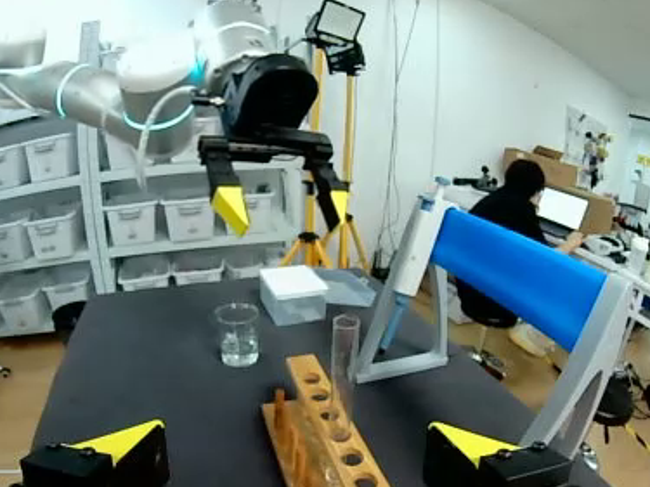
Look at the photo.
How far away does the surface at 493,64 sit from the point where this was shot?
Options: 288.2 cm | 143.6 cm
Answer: 288.2 cm
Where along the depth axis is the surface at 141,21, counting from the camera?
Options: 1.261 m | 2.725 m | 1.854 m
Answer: 1.854 m
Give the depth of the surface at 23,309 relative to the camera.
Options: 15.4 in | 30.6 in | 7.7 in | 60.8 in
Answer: 60.8 in
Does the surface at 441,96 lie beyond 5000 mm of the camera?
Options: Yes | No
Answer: No
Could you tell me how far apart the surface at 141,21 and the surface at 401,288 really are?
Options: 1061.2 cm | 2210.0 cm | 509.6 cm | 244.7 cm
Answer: 244.7 cm
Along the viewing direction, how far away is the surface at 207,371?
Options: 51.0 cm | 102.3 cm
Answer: 51.0 cm
